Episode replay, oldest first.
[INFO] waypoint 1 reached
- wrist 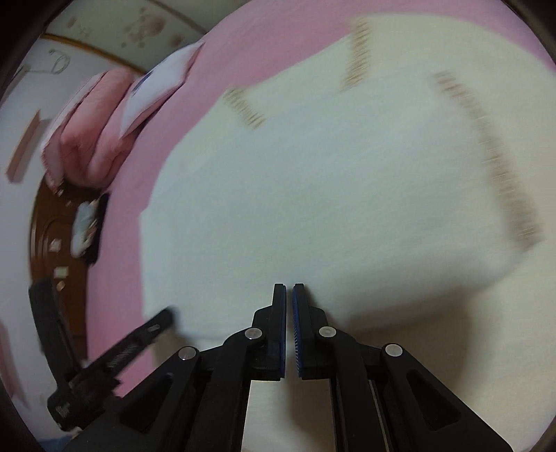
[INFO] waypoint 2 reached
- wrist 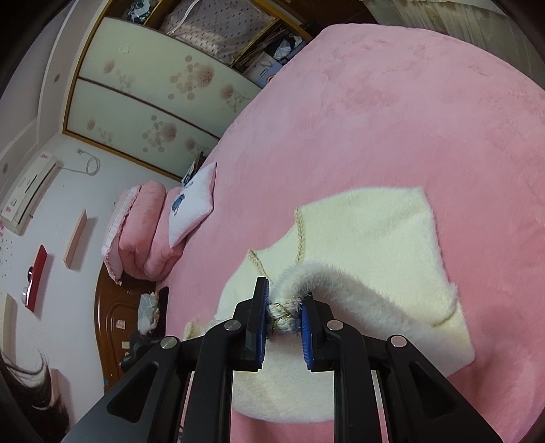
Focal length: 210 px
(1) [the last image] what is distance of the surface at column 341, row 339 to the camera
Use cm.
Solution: about 7.0 centimetres
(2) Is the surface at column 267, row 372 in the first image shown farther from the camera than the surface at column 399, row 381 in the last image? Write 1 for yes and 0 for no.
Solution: 1
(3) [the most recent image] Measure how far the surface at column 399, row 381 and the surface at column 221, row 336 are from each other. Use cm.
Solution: about 6.7 centimetres
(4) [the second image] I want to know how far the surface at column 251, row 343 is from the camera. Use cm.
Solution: about 7.2 centimetres
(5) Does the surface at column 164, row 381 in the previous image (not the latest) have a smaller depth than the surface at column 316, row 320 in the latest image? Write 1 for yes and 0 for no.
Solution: 1
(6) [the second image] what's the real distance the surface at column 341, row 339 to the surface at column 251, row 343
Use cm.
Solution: about 3.4 centimetres
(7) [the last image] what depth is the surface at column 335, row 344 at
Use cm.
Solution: about 7.3 centimetres
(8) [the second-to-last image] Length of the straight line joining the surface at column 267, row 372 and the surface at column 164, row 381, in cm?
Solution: about 3.9 centimetres
